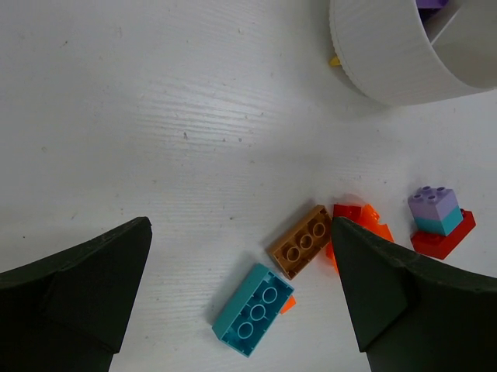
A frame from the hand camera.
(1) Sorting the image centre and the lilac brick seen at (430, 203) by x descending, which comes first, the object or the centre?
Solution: The object.
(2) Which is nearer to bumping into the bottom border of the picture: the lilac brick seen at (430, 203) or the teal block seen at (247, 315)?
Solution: The teal block.
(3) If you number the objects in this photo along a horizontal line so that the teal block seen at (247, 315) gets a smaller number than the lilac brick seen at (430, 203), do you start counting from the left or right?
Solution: Left.
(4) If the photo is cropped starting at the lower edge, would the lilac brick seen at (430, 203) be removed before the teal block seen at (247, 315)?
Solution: No.
